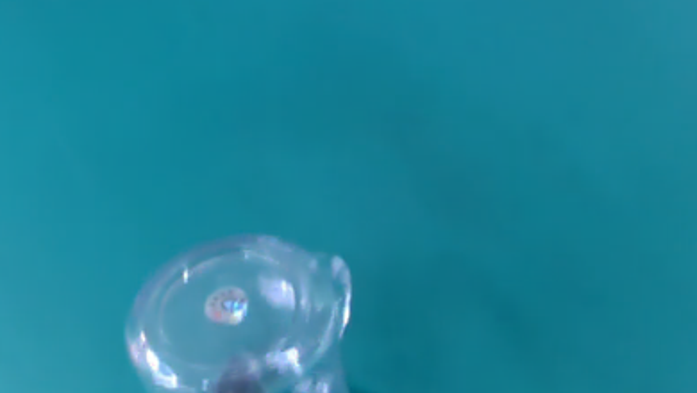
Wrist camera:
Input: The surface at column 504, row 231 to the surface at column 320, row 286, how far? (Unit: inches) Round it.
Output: 6
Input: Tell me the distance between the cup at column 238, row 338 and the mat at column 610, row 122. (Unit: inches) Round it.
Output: 9
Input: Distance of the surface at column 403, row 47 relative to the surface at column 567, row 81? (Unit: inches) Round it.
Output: 3
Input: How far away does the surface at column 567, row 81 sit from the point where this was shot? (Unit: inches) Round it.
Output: 17
